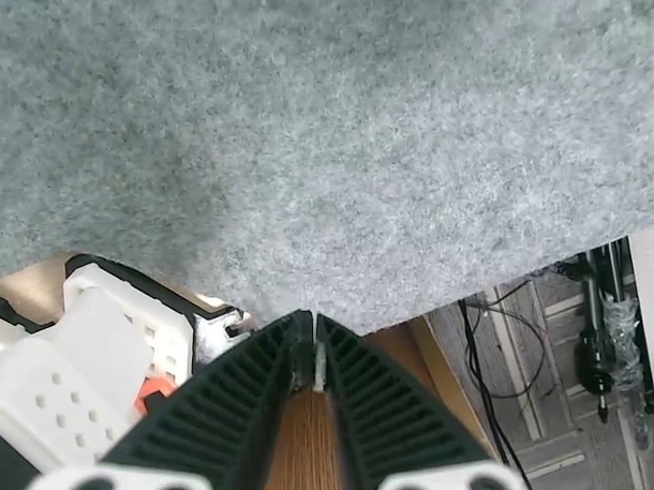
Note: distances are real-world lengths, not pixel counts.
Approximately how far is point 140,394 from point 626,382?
1.206m

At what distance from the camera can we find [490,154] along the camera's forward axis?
0.215m

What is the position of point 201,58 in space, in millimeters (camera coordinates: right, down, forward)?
(-50, -74, 193)

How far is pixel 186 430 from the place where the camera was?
87 millimetres

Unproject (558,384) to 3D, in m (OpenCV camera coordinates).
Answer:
(0.587, 0.354, 1.212)

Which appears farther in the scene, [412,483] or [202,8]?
[202,8]

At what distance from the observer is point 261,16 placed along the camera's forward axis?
0.189 m

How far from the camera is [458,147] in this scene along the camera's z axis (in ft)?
0.699

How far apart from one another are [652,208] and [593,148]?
4.6 cm

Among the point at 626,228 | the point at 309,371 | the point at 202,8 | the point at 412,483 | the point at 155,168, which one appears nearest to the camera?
the point at 412,483

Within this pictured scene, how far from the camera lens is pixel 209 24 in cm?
18.9

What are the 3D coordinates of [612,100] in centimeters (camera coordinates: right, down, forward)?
(12.6, -6.4, 20.9)

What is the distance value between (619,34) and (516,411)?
1.221 meters

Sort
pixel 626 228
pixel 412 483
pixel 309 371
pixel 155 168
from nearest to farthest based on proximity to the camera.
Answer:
pixel 412 483 < pixel 309 371 < pixel 155 168 < pixel 626 228

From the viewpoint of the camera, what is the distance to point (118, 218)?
0.215 metres

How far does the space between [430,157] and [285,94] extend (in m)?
0.068

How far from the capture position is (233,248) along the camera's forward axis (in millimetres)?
224

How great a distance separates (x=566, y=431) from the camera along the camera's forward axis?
50.02 inches

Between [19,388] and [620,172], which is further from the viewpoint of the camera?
[620,172]

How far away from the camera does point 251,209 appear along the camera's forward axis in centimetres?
21.8

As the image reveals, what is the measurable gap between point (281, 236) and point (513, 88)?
120mm

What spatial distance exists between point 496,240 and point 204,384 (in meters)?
0.172
